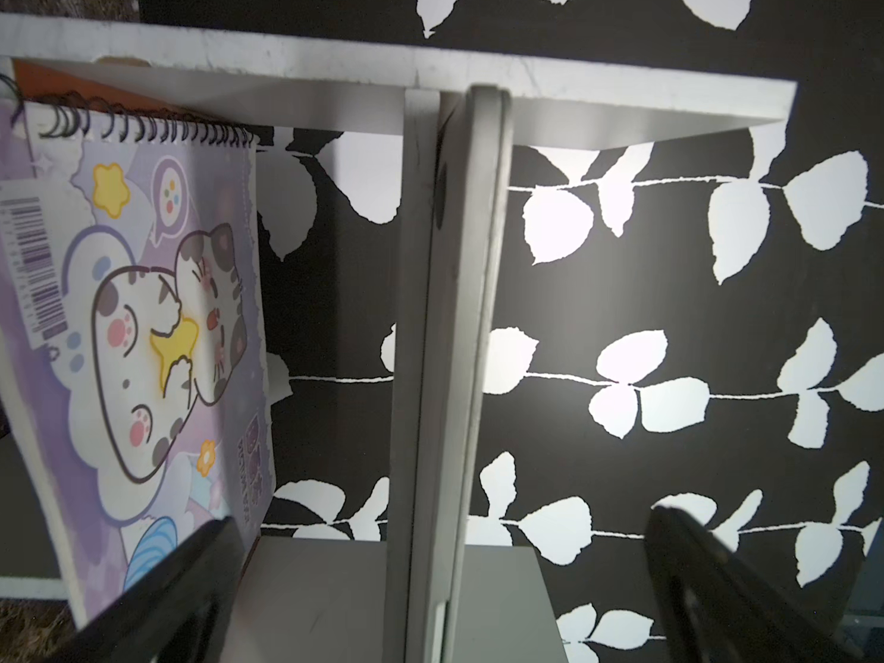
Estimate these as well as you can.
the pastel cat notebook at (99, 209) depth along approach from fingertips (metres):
0.082
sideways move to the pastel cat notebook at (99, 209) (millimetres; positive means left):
120
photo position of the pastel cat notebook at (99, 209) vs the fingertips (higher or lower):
higher
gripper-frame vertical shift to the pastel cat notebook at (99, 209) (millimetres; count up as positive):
53
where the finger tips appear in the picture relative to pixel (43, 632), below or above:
above
